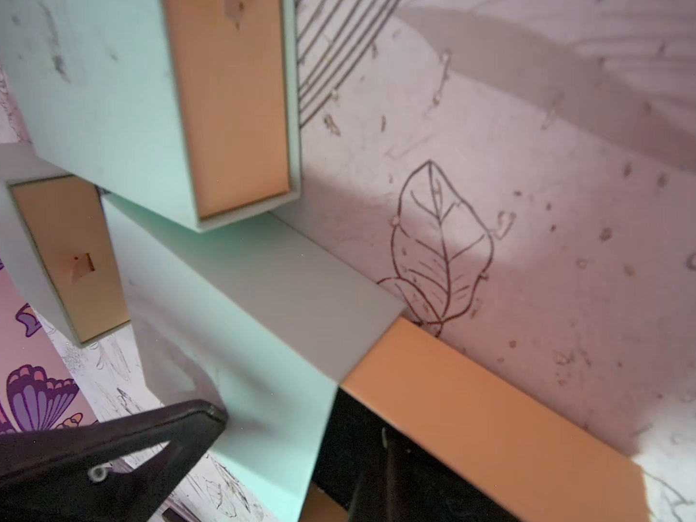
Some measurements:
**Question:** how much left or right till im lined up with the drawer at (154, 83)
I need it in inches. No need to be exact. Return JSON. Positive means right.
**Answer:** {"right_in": -2}

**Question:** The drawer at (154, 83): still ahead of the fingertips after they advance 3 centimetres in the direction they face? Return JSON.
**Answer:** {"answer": false}

